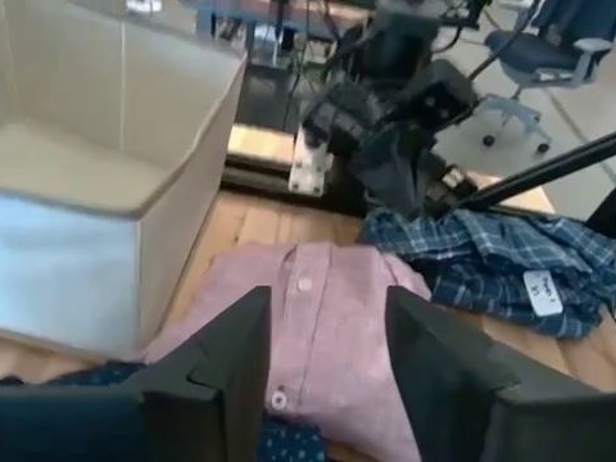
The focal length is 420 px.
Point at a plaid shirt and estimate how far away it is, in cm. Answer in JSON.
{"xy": [474, 250], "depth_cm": 46.4}
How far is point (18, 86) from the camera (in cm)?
54.2
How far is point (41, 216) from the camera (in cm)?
25.5
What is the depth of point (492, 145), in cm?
288.1
